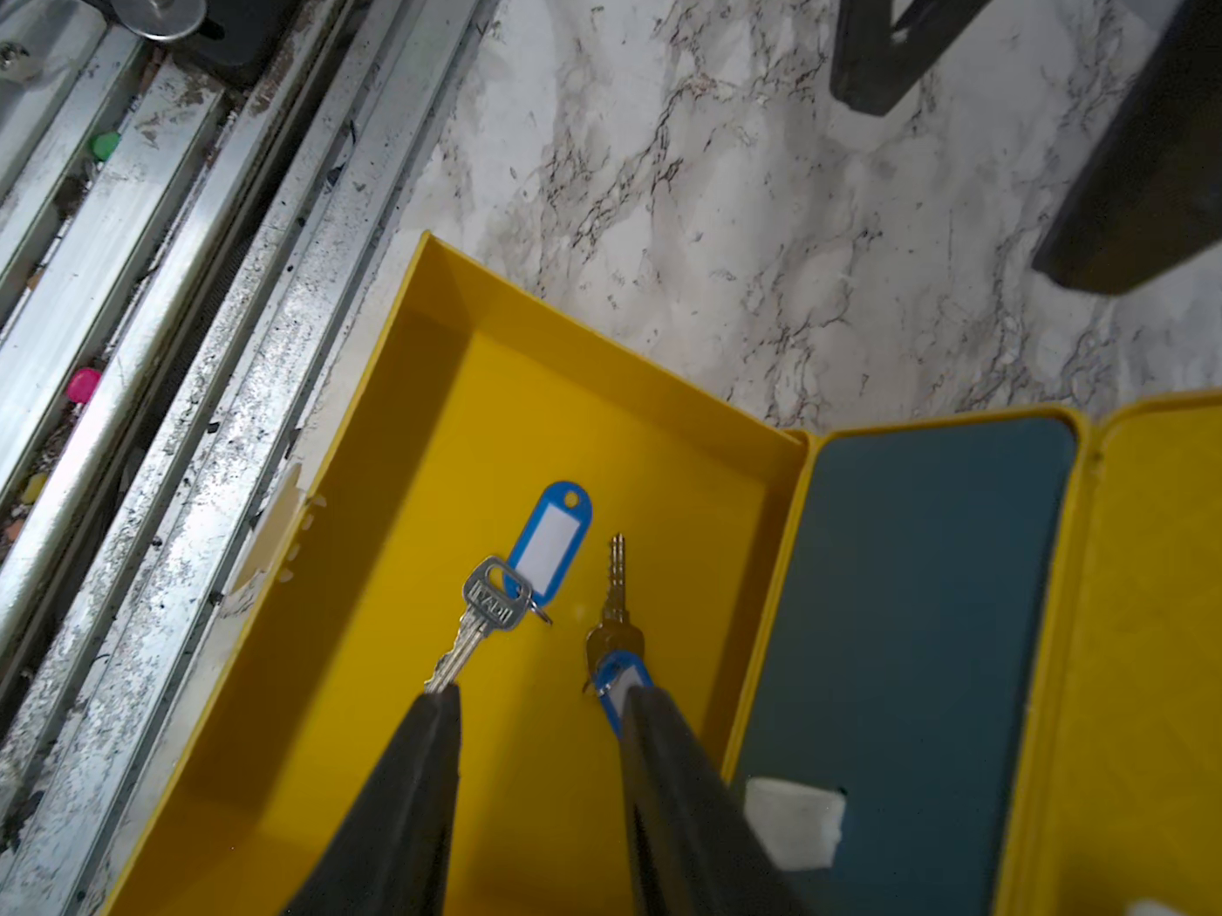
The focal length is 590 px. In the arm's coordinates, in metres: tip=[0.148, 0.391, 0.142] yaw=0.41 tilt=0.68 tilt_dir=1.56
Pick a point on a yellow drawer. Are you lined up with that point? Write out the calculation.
Yellow drawer: pixel (499, 384)
Spot straight below the gripper: (416, 593)
Error right in the picture ≈ 0.030 m
Error up in the picture ≈ 0.075 m
Picture right, in the arm's axes = (cos(yaw), sin(yaw)) = (cos(0.41), sin(0.41)) = (0.917, 0.399)
Picture up, in the arm's axes = (-sin(yaw), cos(yaw)) = (-0.399, 0.917)
Move = error right × picture right + error up × picture up = 0.030 × (0.917, 0.399) + 0.075 × (-0.399, 0.917) = (-0.002, 0.081) m
Goal = tip + move = (0.148, 0.391) + (-0.002, 0.081) = (0.146, 0.472) m
Distance to move = √((-0.002)² + 0.081²) = 0.081 m
Lined up (within 0.02 m)? 0.081 ≥ 0.02, so no
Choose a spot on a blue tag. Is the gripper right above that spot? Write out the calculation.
Blue tag: pixel (550, 543)
Spot straight below the gripper: (416, 593)
Error right in the picture ≈ 0.051 m
Error up in the picture ≈ 0.017 m
Picture right, in the arm's axes = (cos(yaw), sin(yaw)) = (cos(0.41), sin(0.41)) = (0.917, 0.399)
Picture up, in the arm's axes = (-sin(yaw), cos(yaw)) = (-0.399, 0.917)
Move = error right × picture right + error up × picture up = 0.051 × (0.917, 0.399) + 0.017 × (-0.399, 0.917) = (0.040, 0.036) m
Goal = tip + move = (0.148, 0.391) + (0.040, 0.036) = (0.188, 0.427) m
Distance to move = √(0.040² + 0.036²) = 0.054 m
Lined up (within 0.02 m)? 0.054 ≥ 0.02, so no
